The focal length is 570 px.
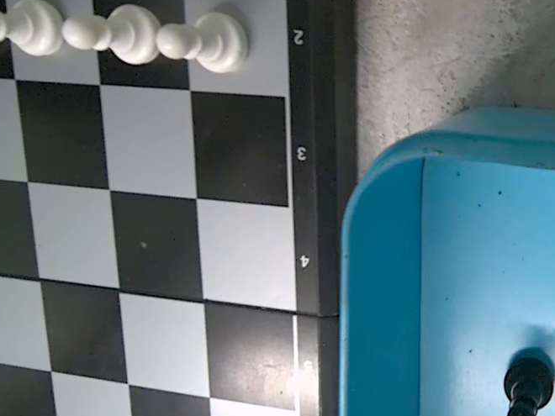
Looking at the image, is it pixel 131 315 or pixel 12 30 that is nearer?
pixel 12 30

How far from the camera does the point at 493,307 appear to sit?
0.559 ft

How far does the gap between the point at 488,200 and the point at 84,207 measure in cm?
13.4

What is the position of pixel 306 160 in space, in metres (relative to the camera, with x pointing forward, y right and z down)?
(0.179, 0.010, -0.013)

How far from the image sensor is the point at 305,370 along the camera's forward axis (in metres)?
0.20

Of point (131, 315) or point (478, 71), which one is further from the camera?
point (131, 315)

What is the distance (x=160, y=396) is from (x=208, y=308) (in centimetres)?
3.9

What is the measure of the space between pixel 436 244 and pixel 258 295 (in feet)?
0.19

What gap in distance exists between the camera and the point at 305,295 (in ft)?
0.62

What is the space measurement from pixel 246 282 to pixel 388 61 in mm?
80

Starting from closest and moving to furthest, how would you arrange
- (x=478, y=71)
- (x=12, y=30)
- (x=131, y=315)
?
1. (x=478, y=71)
2. (x=12, y=30)
3. (x=131, y=315)

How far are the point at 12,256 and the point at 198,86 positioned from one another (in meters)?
0.10

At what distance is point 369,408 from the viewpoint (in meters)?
0.15

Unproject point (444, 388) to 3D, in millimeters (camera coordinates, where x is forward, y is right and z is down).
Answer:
(186, 54, 57)

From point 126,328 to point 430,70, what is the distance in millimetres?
133

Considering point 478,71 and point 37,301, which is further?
point 37,301

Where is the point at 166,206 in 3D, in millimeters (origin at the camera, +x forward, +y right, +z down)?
(209, -31, -1)

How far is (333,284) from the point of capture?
7.34 inches

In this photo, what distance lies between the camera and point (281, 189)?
186 mm

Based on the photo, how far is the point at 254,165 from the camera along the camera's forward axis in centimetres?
18.9

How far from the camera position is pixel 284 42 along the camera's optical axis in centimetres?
17.4

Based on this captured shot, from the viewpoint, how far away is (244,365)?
0.21m

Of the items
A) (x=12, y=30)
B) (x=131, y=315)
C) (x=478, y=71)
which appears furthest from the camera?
(x=131, y=315)
